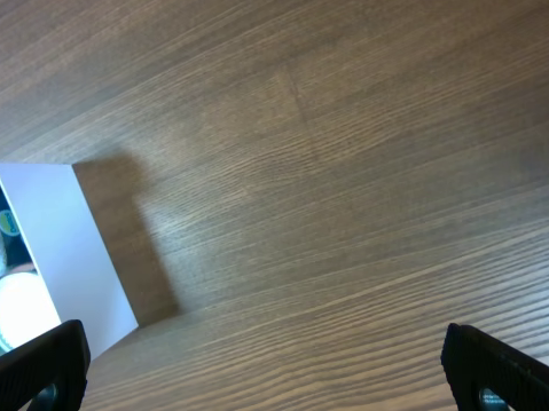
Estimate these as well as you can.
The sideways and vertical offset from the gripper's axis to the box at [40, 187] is 22.2cm left and 5.8cm down.
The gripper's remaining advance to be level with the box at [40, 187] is 24.8cm.
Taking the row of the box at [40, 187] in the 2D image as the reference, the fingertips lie below it.
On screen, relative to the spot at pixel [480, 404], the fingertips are higher.
